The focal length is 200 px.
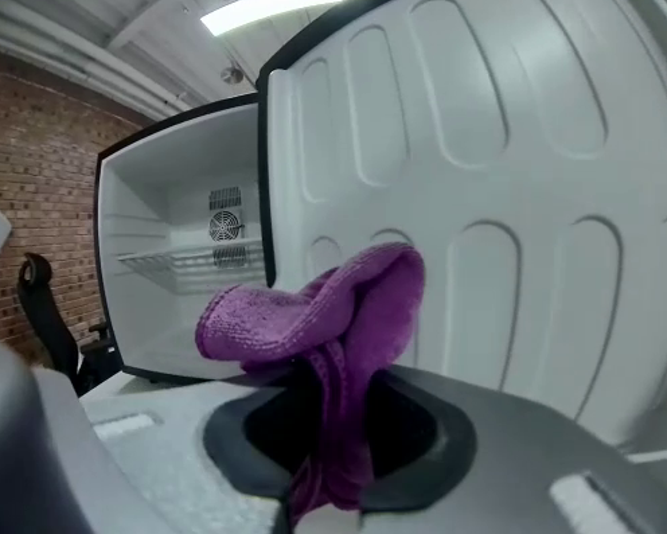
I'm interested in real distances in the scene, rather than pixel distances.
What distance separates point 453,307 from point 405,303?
0.035 meters

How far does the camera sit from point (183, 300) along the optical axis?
47.5 centimetres

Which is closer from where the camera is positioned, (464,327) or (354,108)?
(464,327)

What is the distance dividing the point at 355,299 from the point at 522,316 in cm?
8.5

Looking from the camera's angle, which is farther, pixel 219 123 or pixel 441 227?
pixel 219 123

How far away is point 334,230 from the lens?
153 millimetres

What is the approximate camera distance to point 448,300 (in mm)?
103

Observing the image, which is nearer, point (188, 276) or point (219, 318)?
point (219, 318)

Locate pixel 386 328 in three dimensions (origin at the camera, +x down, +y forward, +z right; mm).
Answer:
(29, 89, 24)

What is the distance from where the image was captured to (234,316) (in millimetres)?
81

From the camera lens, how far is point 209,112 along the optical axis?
0.769ft

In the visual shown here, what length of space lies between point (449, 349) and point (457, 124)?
0.127 metres

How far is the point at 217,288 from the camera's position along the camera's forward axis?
475mm

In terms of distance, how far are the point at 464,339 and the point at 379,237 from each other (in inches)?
3.16

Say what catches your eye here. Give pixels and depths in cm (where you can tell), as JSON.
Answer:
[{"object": "wire shelf", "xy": [182, 265]}, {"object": "round fan grille", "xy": [225, 226], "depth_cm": 43.2}, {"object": "brick wall", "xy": [30, 166]}, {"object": "purple cloth", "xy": [331, 308], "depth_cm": 8.3}]

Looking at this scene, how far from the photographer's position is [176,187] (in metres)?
0.421

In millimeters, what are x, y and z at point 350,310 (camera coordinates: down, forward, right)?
(19, 88, 7)

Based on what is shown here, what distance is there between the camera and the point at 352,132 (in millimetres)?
131
